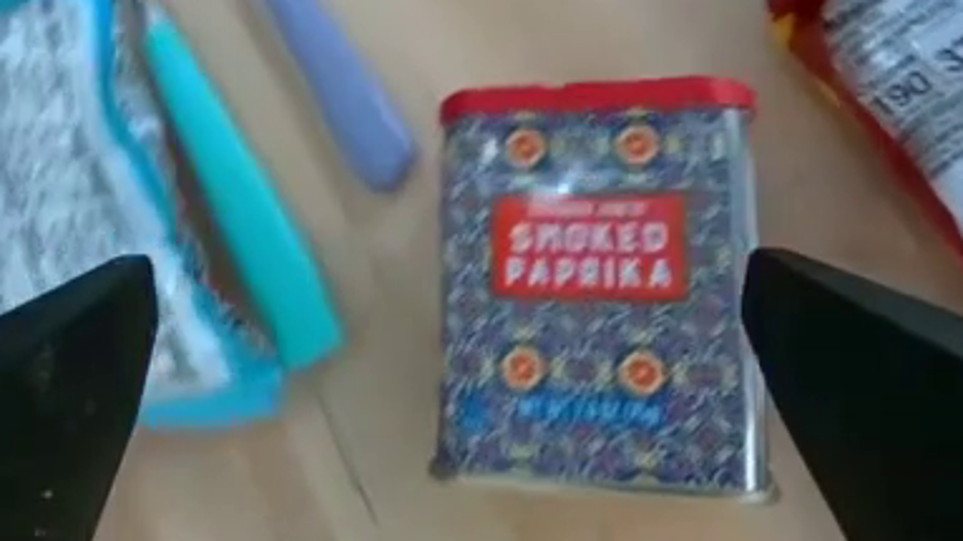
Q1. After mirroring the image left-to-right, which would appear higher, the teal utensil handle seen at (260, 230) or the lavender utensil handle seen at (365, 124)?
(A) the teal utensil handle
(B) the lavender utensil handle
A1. B

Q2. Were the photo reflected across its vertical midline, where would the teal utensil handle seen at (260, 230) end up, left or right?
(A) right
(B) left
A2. A

